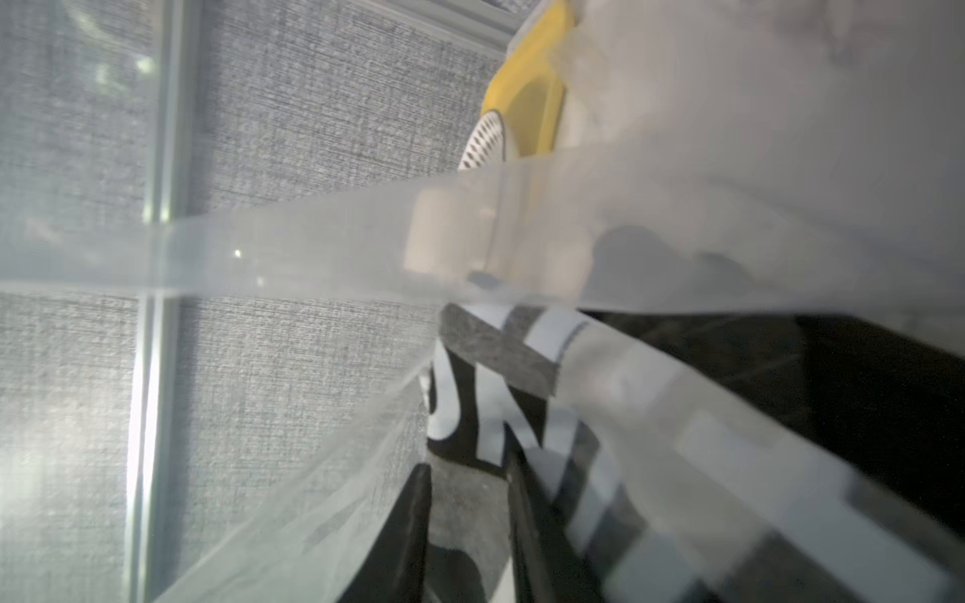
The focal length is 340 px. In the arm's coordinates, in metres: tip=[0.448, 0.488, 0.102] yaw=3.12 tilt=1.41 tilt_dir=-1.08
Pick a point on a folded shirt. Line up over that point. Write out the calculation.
Folded shirt: pixel (486, 418)
Where the gripper would land: (492, 487)
Error right in the picture ≈ 0.012 m
Error up in the picture ≈ 0.015 m
Picture right, in the arm's axes = (cos(yaw), sin(yaw)) = (cos(3.12), sin(3.12)) = (-1.000, 0.022)
Picture up, in the arm's axes = (-sin(yaw), cos(yaw)) = (-0.022, -1.000)
Move = error right · picture right + error up · picture up = 0.012 · (-1.000, 0.022) + 0.015 · (-0.022, -1.000) = (-0.012, -0.015) m
Goal = tip + move = (0.448, 0.488) + (-0.012, -0.015) = (0.436, 0.473) m
Length of the move = √((-0.012)² + (-0.015)²) = 0.019 m
Lined up before moving (within 0.02 m)? 0.019 < 0.02, so yes
